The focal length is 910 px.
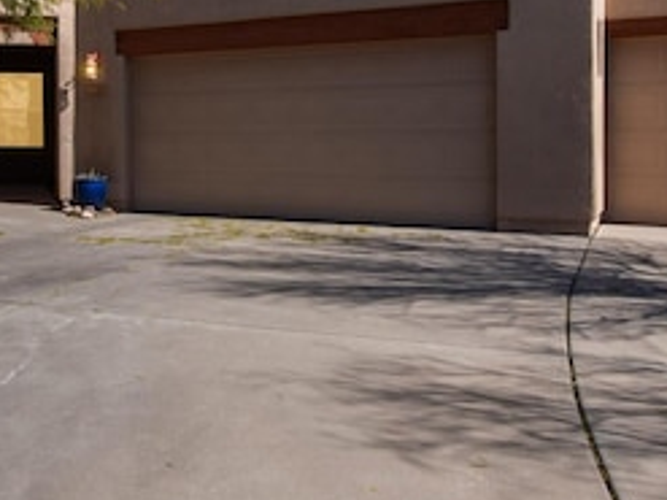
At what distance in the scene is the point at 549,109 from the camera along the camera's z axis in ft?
41.5

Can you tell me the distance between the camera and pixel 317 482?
13.4ft

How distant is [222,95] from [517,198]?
4851 mm

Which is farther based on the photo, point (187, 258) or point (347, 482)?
point (187, 258)

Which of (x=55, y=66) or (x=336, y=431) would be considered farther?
(x=55, y=66)

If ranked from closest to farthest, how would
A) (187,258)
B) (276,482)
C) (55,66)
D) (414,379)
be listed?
(276,482) < (414,379) < (187,258) < (55,66)

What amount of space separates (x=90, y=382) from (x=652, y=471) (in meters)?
2.97

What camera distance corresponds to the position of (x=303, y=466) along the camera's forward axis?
4.27 metres

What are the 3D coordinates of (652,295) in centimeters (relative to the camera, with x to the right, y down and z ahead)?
(275, 37, 860)

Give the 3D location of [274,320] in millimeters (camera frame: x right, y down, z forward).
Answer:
(-473, 523, 7038)

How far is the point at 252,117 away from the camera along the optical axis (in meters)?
14.3

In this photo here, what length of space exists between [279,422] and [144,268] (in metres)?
4.70

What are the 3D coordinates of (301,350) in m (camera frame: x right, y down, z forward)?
(-0.24, 0.65, 6.20)

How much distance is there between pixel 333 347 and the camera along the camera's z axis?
20.7 feet

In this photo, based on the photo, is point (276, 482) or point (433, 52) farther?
point (433, 52)

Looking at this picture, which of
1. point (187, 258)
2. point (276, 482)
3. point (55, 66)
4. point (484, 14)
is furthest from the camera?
point (55, 66)

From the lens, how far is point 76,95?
15147mm

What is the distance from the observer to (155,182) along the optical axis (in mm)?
15101

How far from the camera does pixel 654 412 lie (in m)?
5.26

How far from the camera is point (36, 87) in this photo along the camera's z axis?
20154 millimetres

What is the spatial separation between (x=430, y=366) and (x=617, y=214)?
363 inches

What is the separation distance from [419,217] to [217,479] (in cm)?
988

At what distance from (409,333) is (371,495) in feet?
9.38
